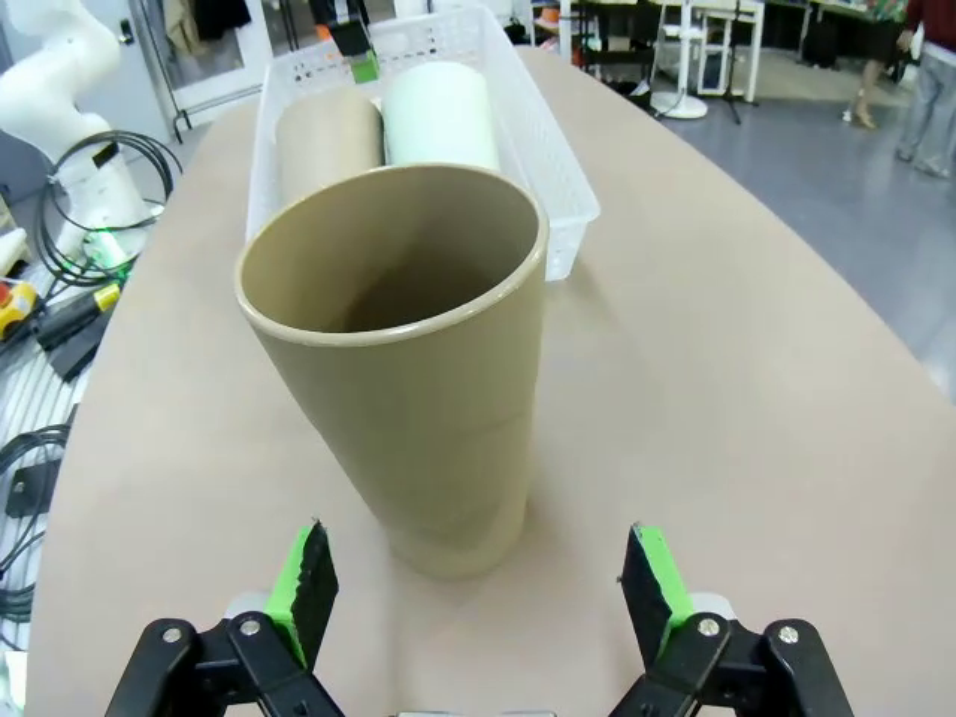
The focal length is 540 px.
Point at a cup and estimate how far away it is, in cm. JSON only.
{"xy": [402, 368], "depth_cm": 12.3}
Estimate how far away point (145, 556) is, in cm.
25.0
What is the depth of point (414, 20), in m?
0.409
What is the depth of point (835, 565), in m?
0.212
